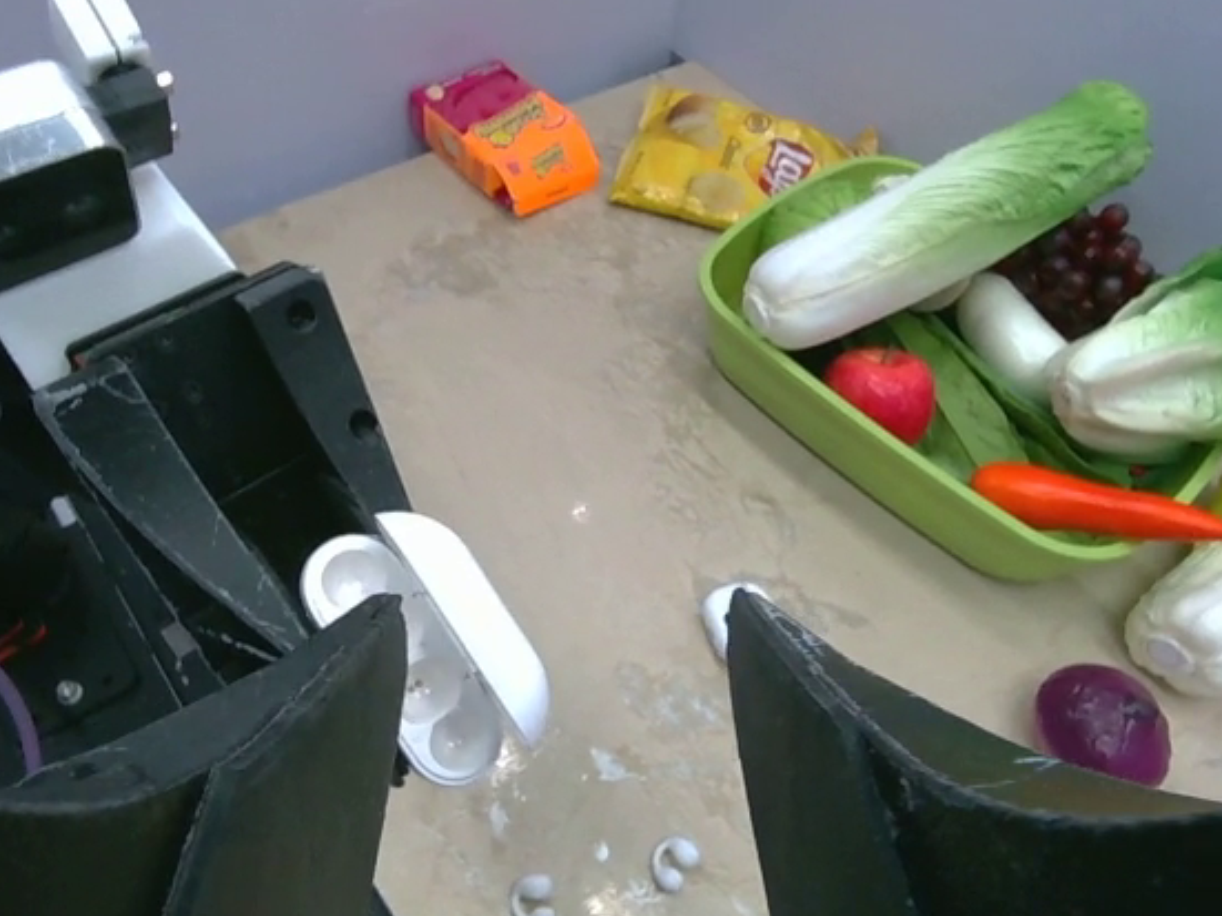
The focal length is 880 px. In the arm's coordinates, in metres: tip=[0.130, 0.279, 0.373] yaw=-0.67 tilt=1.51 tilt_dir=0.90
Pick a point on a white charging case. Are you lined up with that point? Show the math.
White charging case: pixel (477, 682)
Where the gripper would land if lowered vertically: (544, 743)
Offset right in the image ≈ -0.017 m
Offset up in the image ≈ 0.016 m
Image right, in the arm's axes = (cos(yaw), sin(yaw)) = (cos(-0.67), sin(-0.67)) = (0.784, -0.621)
Image up, in the arm's axes = (-sin(yaw), cos(yaw)) = (0.621, 0.784)
Move = offset right · image right + offset up · image up = -0.017 · (0.784, -0.621) + 0.016 · (0.621, 0.784) = (-0.003, 0.023) m
New position = tip + move = (0.130, 0.279) + (-0.003, 0.023) = (0.127, 0.302) m
Distance to move = √((-0.003)² + 0.023²) = 0.023 m
Lined up (within 0.02 m)? 0.023 ≥ 0.02, so no
